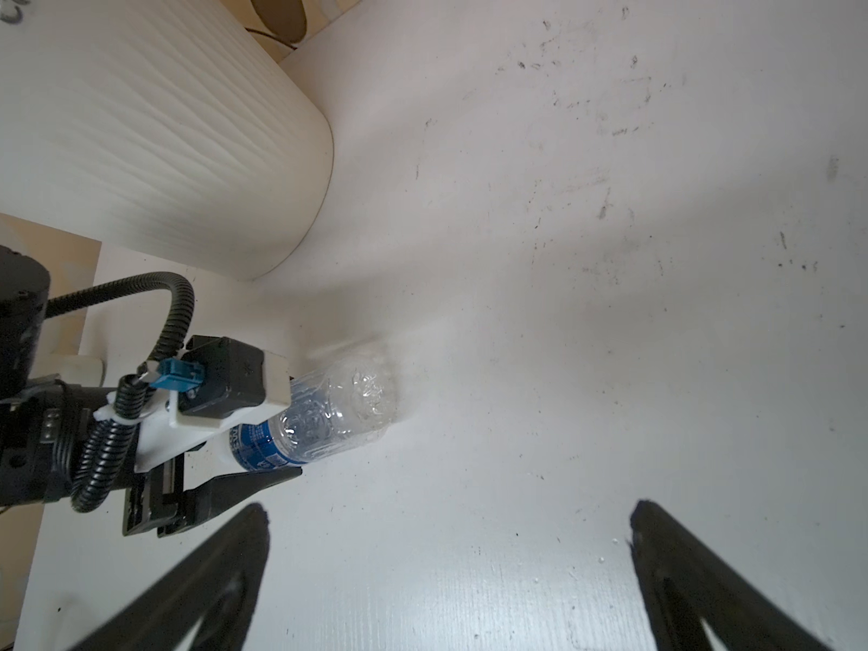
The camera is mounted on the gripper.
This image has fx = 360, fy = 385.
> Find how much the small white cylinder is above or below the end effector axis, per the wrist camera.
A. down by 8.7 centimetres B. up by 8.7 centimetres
B
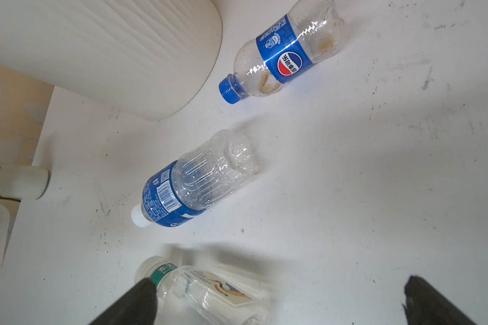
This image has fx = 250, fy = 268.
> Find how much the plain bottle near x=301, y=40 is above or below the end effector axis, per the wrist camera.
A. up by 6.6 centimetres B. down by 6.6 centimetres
A
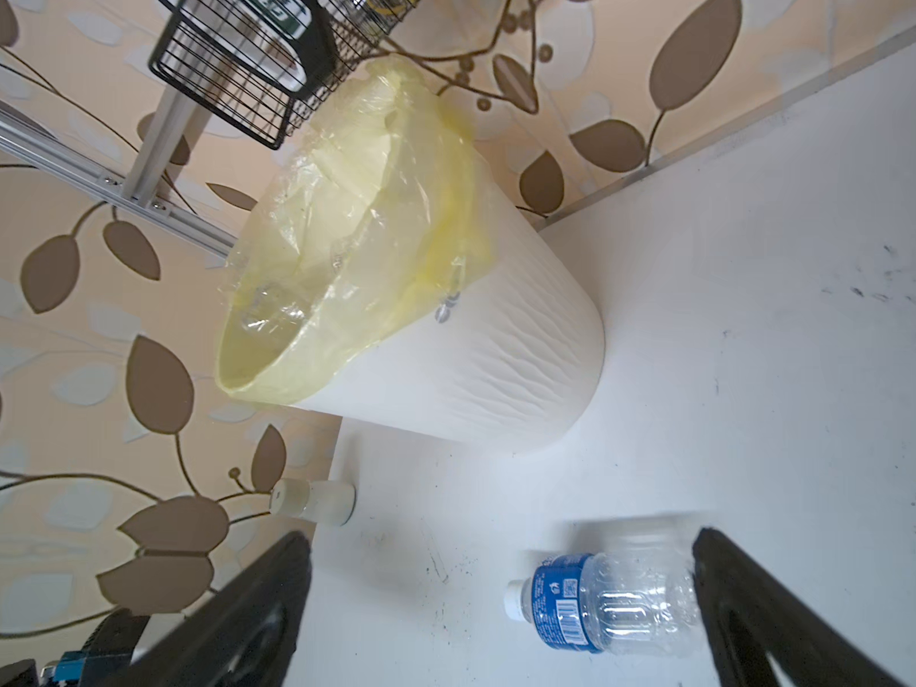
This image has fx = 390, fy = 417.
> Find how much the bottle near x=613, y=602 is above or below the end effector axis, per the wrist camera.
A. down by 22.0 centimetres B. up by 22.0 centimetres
A
